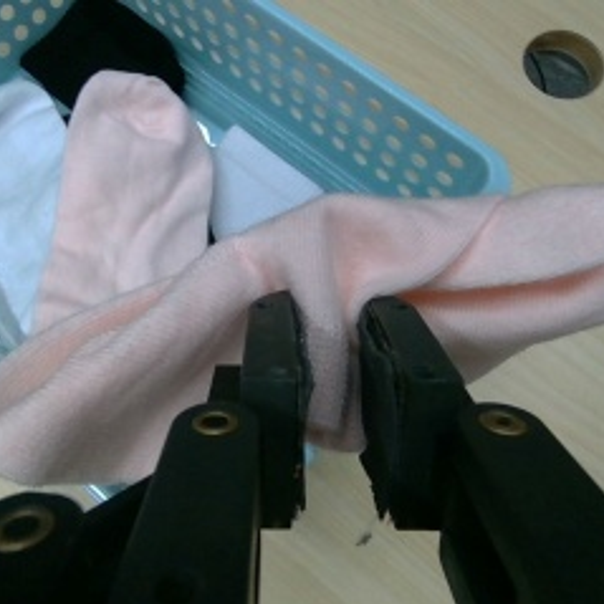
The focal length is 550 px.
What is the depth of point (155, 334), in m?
0.105
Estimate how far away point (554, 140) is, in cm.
32.5
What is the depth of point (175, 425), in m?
0.070
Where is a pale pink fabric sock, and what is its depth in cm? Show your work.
Position in the image: (137, 170)
Opposite edges: (60, 197), (204, 224)
Span in the image = sqrt((204 - 60)^2 + (224 - 197)^2) = 147 px
True span ≈ 7.2 cm
Distance from the camera = focal length * true span / span in the image = 550 * 7.2 / 147 = 26.9 cm
